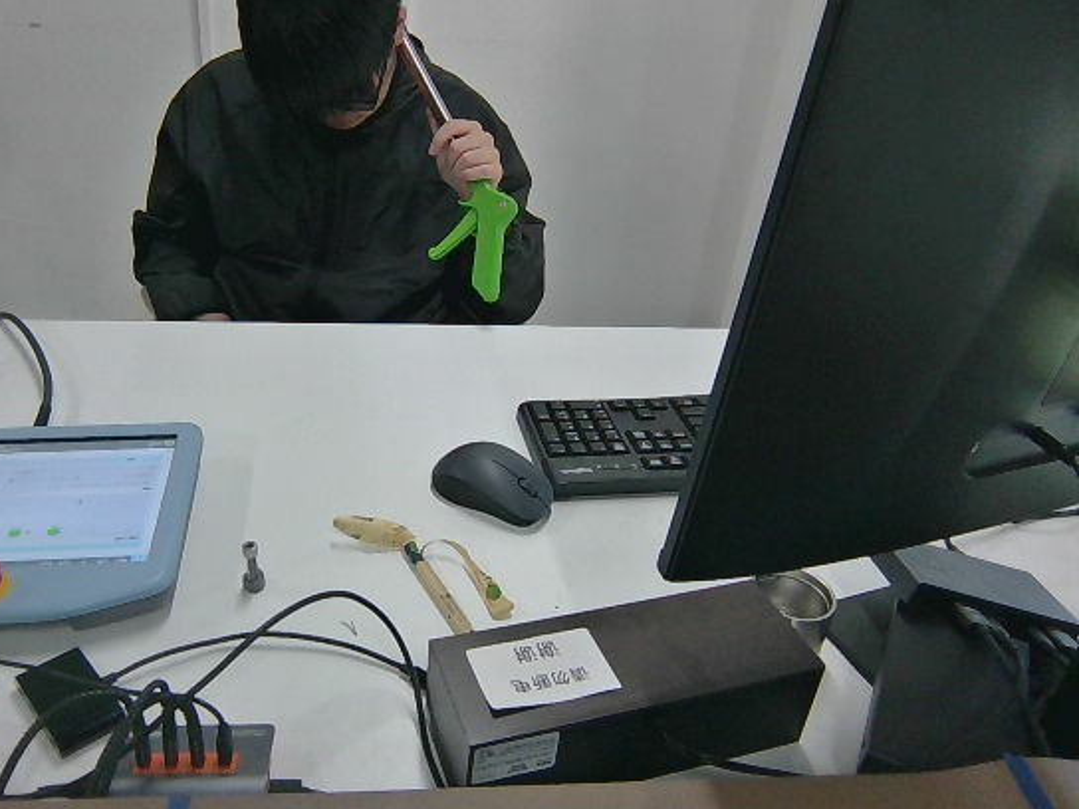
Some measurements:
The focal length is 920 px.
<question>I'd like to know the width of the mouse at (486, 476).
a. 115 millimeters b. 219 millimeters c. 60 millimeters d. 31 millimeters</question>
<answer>c</answer>
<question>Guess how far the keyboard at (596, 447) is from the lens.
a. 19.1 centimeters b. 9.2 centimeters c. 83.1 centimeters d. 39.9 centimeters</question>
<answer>c</answer>
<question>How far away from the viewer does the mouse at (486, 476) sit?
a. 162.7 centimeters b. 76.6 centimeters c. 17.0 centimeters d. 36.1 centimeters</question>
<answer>b</answer>
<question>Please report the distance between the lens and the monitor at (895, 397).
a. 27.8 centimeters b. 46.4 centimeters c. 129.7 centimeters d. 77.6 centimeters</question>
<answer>b</answer>
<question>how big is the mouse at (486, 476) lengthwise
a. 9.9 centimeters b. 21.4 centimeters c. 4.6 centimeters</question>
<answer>a</answer>
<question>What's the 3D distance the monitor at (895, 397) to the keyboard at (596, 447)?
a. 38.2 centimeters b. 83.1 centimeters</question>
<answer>a</answer>
